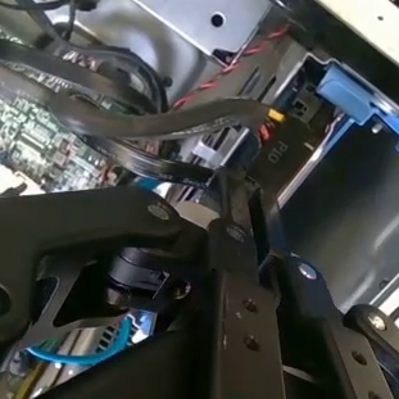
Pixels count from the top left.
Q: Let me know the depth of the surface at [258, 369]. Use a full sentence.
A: The camera is separated from the surface at [258, 369] by 7.8cm.
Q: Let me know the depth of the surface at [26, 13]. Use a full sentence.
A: The camera is separated from the surface at [26, 13] by 29.9cm.
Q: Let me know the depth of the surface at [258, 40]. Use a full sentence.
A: The camera is separated from the surface at [258, 40] by 20.8cm.
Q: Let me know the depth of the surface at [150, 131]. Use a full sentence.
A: The camera is separated from the surface at [150, 131] by 13.8cm.
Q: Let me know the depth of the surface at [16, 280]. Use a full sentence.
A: The camera is separated from the surface at [16, 280] by 7.7cm.
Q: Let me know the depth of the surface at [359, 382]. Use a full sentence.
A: The camera is separated from the surface at [359, 382] by 8.4cm.
